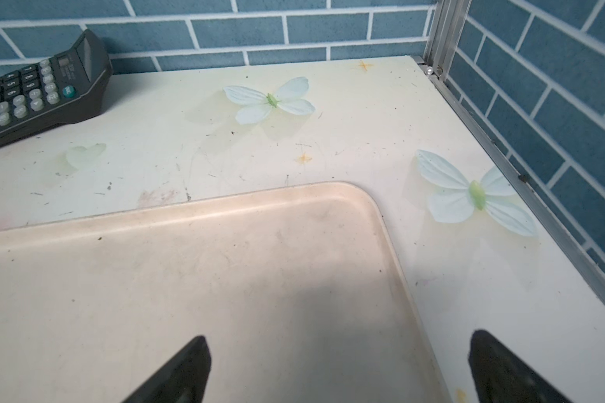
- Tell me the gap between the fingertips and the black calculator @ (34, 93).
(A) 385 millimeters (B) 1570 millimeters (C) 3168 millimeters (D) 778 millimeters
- (A) 385 millimeters
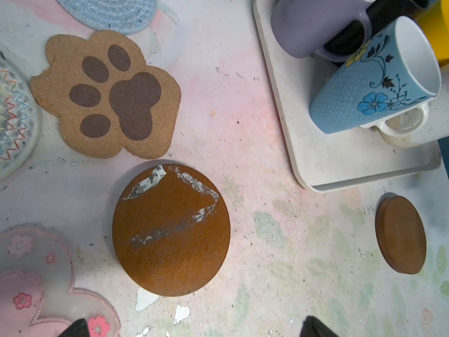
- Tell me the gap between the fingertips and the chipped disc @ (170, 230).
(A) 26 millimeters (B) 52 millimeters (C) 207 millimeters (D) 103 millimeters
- (D) 103 millimeters
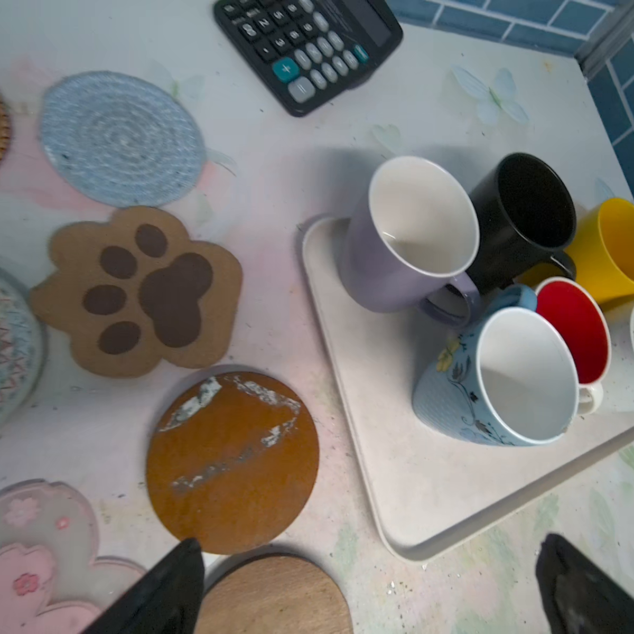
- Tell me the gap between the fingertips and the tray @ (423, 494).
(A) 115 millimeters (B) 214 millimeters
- (B) 214 millimeters
